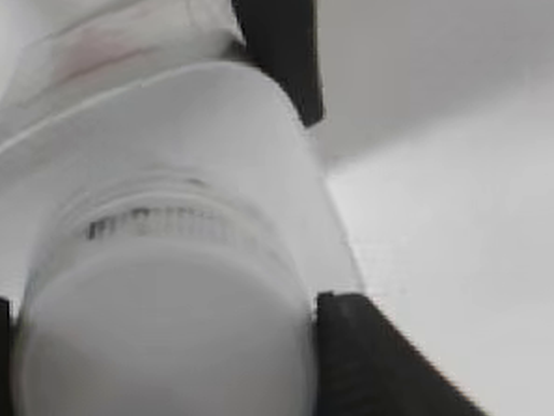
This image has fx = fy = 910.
Which is closer: the white cap at column 133, row 357, pixel column 512, row 12? the white cap at column 133, row 357
Tell me how far into the scene pixel column 86, row 217 sits, measured from the camera. roughly 4.7 in
depth of pixel column 327, row 383 roughly 4.4 in
Is pixel column 45, row 405 or is pixel column 549, row 209 the farther one from the camera? pixel column 549, row 209
nearer the camera? pixel column 166, row 153 or pixel column 189, row 362 pixel column 189, row 362
